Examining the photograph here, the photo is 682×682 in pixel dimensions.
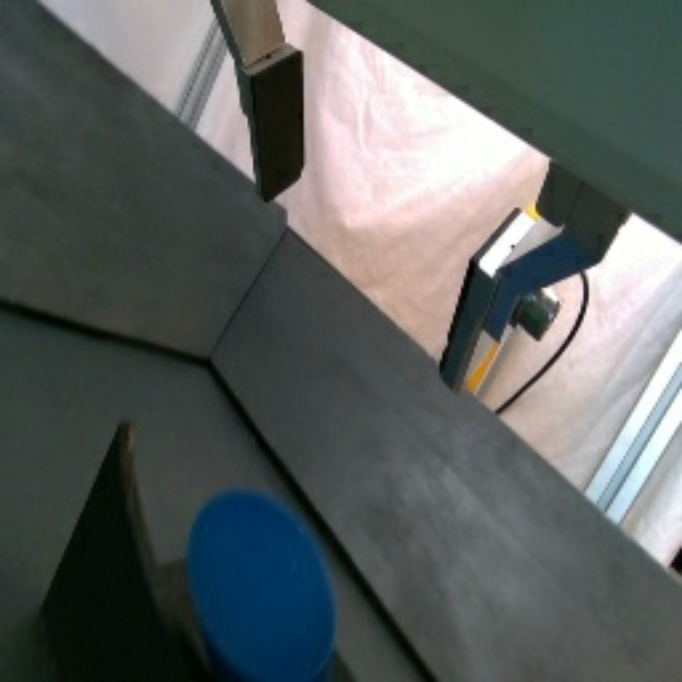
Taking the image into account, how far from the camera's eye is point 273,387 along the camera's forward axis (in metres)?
0.454

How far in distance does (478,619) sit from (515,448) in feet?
0.458

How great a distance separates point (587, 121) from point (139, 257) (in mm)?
417

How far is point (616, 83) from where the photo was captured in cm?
6.2

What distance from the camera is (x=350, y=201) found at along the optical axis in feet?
2.187

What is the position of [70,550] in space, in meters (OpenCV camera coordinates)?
(-0.111, 0.066, 0.175)

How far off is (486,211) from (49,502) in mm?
532

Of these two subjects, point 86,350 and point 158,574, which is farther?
point 86,350

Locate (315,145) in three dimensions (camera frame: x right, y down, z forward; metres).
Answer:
(-0.030, -0.259, 0.722)

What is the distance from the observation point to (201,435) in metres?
0.367

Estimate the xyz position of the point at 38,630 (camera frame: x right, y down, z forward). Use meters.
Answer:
(-0.124, 0.090, 0.174)

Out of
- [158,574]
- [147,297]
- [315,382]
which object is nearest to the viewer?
[158,574]

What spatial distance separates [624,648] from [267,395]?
34.8 centimetres

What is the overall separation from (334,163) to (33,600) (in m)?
0.616

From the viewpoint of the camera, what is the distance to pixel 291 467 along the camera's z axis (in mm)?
399

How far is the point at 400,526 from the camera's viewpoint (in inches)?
14.43

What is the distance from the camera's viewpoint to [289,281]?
552 mm

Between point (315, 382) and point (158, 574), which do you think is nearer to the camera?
point (158, 574)

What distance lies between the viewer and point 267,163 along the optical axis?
140mm

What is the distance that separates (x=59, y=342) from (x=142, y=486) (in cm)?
13.3

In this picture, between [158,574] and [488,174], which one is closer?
[158,574]

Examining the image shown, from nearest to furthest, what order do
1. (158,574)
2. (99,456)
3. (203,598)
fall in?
1. (203,598)
2. (158,574)
3. (99,456)

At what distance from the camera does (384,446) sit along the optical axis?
1.353 ft
